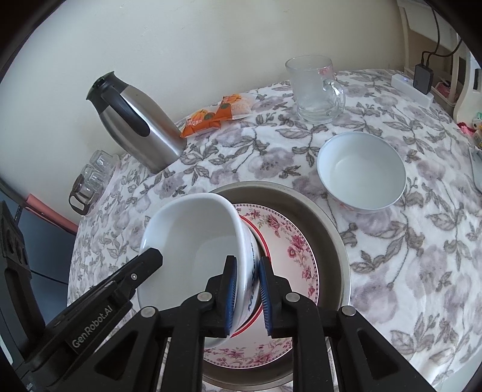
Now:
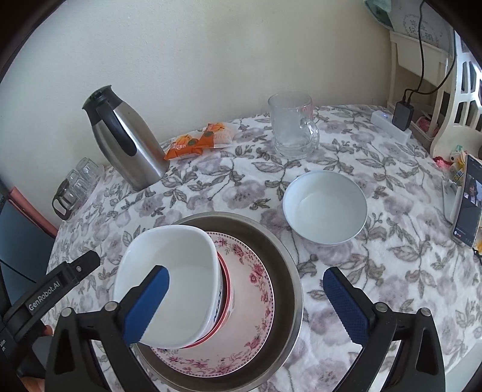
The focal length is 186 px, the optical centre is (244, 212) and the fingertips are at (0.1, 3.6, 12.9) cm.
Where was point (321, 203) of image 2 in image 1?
[357, 166]
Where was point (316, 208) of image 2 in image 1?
[352, 172]
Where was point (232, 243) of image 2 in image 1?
[266, 214]
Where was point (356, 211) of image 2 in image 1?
[393, 174]
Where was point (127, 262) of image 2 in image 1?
[147, 243]
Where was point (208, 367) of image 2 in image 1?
[244, 356]
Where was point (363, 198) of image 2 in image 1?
[399, 160]
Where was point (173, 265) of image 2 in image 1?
[195, 240]
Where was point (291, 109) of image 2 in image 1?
[312, 70]
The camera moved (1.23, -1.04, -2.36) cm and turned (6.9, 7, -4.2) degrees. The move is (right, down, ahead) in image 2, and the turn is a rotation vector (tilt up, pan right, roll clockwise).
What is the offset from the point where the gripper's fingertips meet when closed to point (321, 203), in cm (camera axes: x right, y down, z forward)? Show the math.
Match in image 1: (357, 166)
Lens distortion: too large to triangulate
Estimated depth ≈ 25.5 cm
Right of the camera ≈ 11.3 cm
Down from the camera ≈ -1.3 cm
From the fingertips = (right, down, depth) − fingertips = (11.3, -1.3, 25.5) − (0.1, 3.6, 12.9) = (11.2, -4.9, 12.6) cm
Between the fingers? no
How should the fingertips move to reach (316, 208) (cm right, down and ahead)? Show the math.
Match in image 1: (352, 172)
Lens distortion: too large to triangulate
Estimated depth ≈ 25.4 cm
Right of the camera ≈ 10.4 cm
Down from the camera ≈ -0.6 cm
From the fingertips = (right, down, depth) − fingertips = (10.4, -0.6, 25.4) − (0.1, 3.6, 12.9) = (10.3, -4.2, 12.5) cm
Between the fingers? no
